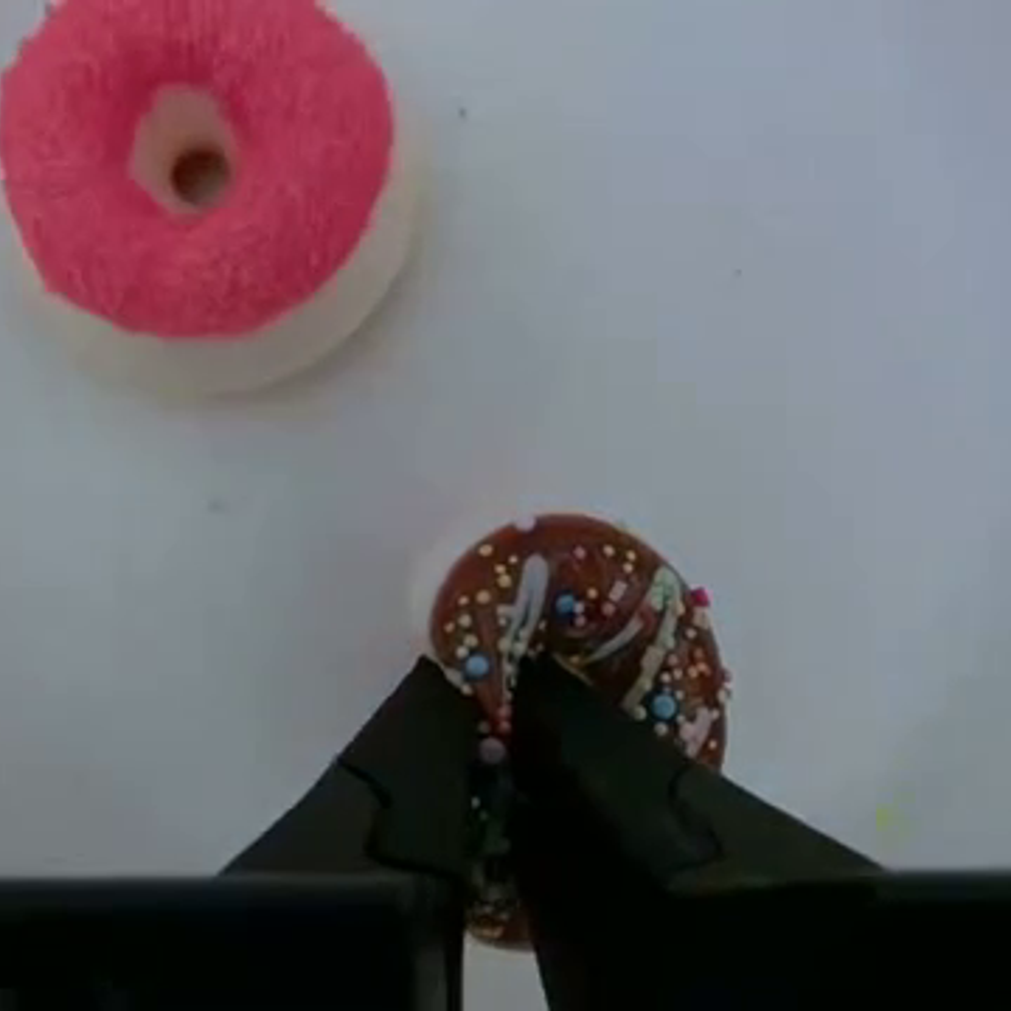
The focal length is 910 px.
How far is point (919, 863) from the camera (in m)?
0.116
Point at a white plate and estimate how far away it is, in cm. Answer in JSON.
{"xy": [835, 307], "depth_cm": 12.3}
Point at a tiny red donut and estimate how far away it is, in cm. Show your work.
Location: (186, 271)
Edge pixels: (4, 169), (388, 169)
Span in pixels = 388 − 4 = 384 px
Actual span ≈ 4.3 cm
Depth = focal length × actual span / span in pixels = 910 × 4.3 / 384 = 10.2 cm
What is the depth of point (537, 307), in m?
0.121
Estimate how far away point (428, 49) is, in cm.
11.8
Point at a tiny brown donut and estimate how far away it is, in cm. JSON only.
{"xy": [560, 588], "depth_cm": 10.5}
